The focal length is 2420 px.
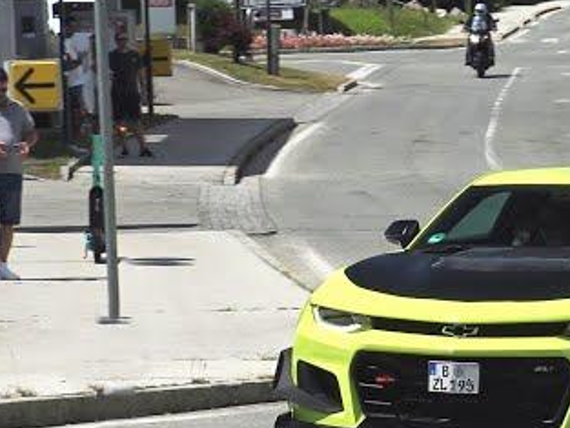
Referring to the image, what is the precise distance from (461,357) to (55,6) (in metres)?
27.5

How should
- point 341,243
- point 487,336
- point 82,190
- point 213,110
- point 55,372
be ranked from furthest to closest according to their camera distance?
point 213,110 → point 82,190 → point 341,243 → point 55,372 → point 487,336

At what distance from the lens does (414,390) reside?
1176 cm

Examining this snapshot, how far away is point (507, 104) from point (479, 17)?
37.0 feet

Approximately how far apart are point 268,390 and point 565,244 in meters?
3.04

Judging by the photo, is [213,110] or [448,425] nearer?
[448,425]

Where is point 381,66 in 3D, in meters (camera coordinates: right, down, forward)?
(2.81, -4.30, 70.55)

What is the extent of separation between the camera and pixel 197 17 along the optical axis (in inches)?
2945

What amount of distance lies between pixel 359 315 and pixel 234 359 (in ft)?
14.0

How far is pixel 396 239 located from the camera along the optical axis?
13717 mm

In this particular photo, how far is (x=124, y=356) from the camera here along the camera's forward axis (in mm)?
16353

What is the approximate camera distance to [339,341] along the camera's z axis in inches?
475

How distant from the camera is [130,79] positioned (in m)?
35.9

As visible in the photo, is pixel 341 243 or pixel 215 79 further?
pixel 215 79

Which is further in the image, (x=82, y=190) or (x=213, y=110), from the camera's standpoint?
(x=213, y=110)

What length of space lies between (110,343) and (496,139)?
25.8 metres

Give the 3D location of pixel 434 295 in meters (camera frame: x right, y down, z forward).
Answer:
(0.74, 0.41, 11.99)

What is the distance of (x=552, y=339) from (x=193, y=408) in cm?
395

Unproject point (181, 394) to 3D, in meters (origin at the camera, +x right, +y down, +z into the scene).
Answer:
(-0.64, 1.12, 14.95)

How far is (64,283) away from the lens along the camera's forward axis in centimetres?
2109

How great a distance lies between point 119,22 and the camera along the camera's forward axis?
40942 mm

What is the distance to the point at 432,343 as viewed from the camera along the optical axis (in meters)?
11.7

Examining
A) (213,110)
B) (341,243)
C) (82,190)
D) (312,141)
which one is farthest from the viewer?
(213,110)
